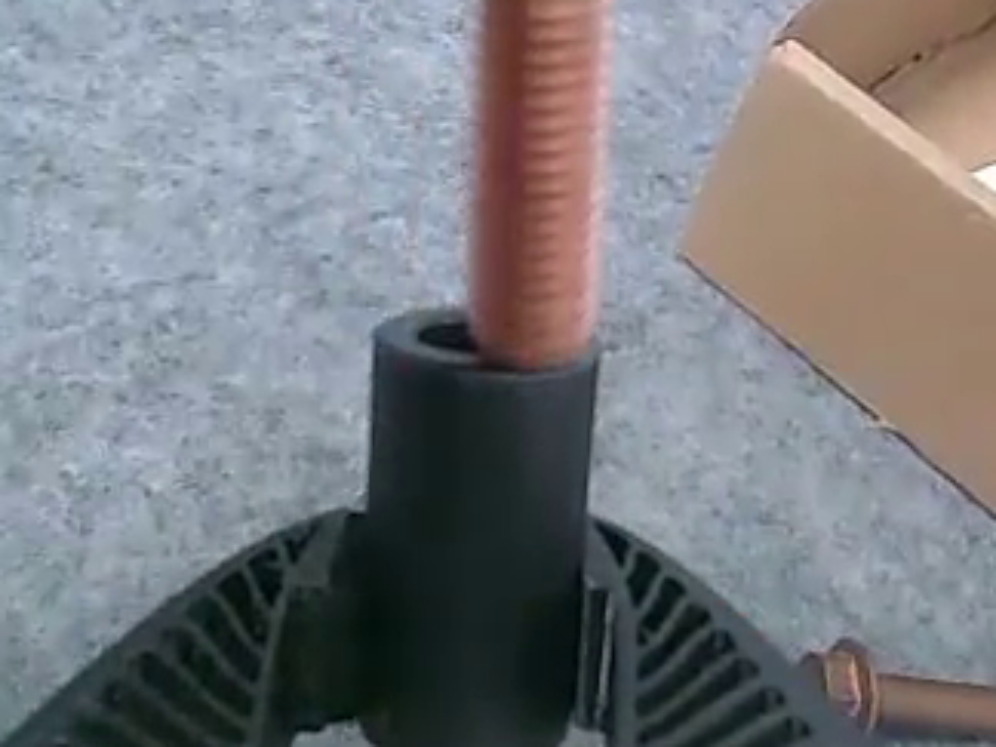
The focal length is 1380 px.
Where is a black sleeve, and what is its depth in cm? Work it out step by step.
Pixel: (478, 539)
Opposite edges: (350, 530), (583, 556)
Apparent size = √((583 − 350)² + (556 − 530)²) = 234 px
Physical size ≈ 2.1 cm
Distance from the camera = focal length × physical size ÷ apparent size = 1380 × 2.1 ÷ 234 = 12.4 cm
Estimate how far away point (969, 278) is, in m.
0.287
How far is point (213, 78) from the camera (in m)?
0.341
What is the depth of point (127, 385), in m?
0.282
